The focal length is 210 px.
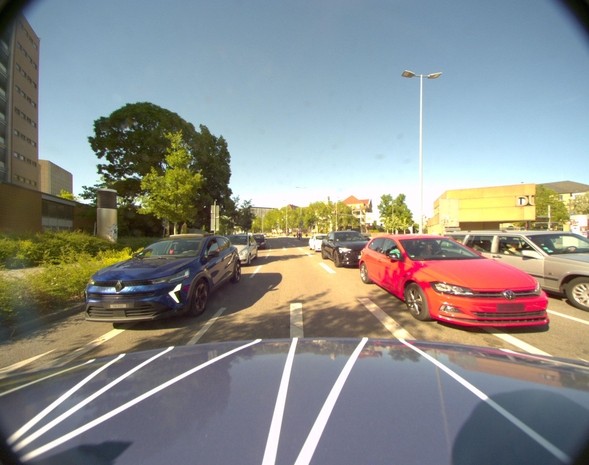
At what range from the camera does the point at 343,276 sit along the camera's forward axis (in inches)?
307

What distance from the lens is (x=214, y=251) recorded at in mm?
6441

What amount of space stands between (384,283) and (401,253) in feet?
2.65

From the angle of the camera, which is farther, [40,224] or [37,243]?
[40,224]

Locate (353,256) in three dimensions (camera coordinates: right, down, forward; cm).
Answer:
(229, 85, 815)

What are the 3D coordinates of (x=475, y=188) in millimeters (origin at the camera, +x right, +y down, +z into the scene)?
(25056, -6488, 28860)

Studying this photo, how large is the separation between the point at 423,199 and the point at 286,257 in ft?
33.0

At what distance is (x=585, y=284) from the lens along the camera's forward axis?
357cm

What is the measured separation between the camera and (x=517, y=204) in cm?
2695

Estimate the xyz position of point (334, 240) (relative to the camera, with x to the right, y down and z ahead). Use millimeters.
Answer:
(1931, 267, 10339)

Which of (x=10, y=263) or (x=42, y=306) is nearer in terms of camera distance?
(x=42, y=306)

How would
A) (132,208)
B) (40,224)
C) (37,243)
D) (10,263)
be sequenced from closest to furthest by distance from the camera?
1. (10,263)
2. (37,243)
3. (40,224)
4. (132,208)

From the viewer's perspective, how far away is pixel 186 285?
12.1 feet

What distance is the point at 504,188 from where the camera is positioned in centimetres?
2749

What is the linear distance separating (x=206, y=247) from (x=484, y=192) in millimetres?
37077

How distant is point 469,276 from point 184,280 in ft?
15.6

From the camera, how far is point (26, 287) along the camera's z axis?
4781mm

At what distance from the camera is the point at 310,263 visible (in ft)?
37.7

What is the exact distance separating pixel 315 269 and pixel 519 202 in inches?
1338

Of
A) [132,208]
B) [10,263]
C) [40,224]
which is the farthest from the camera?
[132,208]

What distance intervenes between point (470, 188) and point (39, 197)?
47.8 m

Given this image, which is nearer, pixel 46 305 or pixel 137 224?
pixel 46 305

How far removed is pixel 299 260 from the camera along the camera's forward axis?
1239cm
